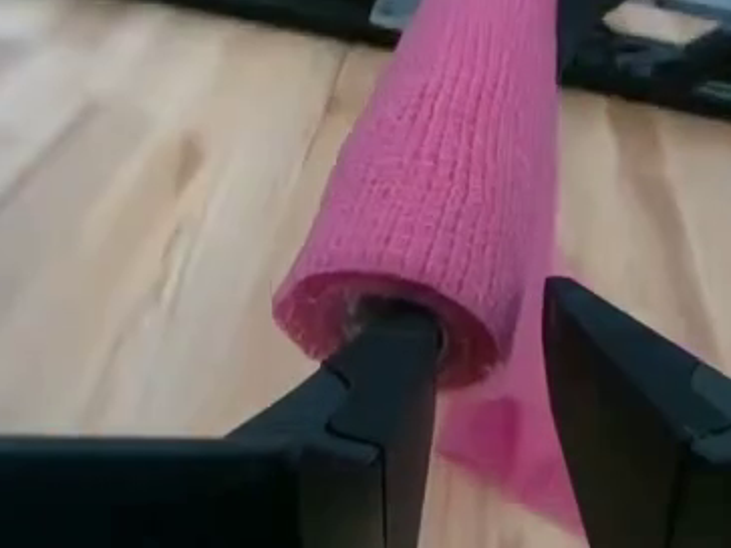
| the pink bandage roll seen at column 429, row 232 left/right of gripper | left |
